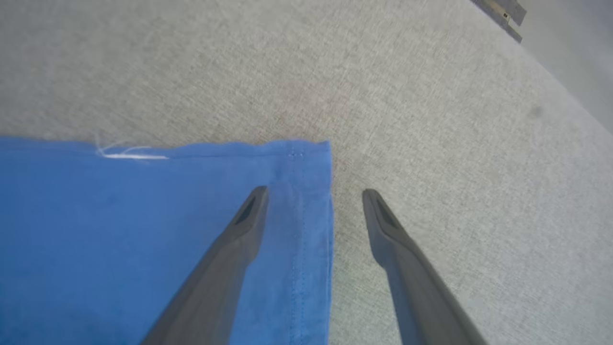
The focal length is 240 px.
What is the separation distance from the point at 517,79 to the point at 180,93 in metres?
0.206

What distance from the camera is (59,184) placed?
97 mm

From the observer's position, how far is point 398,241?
7.6 centimetres

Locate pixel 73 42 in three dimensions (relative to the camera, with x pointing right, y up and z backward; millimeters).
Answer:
(-105, 58, -101)

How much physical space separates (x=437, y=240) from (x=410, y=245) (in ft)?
0.241

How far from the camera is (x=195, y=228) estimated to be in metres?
0.107

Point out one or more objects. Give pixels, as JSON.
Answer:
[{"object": "loose white thread", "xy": [141, 156]}]

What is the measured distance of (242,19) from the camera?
0.115 meters

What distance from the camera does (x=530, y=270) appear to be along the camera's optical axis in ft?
0.483

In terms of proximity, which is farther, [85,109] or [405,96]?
[405,96]

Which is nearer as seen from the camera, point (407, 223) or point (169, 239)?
point (169, 239)

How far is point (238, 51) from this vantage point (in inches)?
4.49

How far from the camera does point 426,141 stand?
5.25 inches

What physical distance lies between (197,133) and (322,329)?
113 mm

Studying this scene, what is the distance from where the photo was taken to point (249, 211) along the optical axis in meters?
0.091

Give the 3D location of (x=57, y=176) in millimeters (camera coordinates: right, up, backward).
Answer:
(-108, -2, -97)

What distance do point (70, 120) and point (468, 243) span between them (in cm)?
21.3
